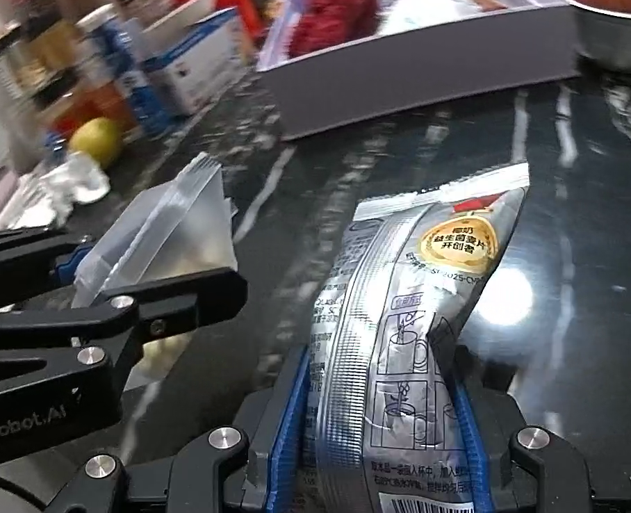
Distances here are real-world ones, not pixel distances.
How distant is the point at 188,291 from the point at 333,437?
0.069 m

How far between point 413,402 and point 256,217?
194 mm

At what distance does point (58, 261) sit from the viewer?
0.148 m

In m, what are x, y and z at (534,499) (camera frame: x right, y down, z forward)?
(0.037, 0.044, 0.059)

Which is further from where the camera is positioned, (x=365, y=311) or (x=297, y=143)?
(x=297, y=143)

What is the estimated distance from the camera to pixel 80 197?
0.356 meters

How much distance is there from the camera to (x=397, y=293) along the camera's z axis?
0.324 ft

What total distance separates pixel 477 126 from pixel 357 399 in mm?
211

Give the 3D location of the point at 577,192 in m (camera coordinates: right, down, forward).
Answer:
(0.131, -0.032, 0.184)

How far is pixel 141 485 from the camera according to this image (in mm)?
71

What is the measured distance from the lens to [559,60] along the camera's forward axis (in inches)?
9.37

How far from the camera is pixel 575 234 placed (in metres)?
0.170

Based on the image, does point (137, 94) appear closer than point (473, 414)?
No

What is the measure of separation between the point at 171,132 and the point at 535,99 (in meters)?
0.327

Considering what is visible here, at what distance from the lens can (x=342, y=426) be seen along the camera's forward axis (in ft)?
0.293

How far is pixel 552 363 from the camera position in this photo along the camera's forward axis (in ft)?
0.460

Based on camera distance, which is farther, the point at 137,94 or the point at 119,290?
the point at 137,94

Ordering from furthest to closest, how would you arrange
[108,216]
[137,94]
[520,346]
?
[137,94] → [108,216] → [520,346]

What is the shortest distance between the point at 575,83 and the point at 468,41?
3.33 inches

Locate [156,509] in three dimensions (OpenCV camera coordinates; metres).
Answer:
(-0.032, 0.048, 0.068)

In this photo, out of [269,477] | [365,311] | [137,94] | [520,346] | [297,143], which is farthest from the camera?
[137,94]

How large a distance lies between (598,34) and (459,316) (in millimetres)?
254

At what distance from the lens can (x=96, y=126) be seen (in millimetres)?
371
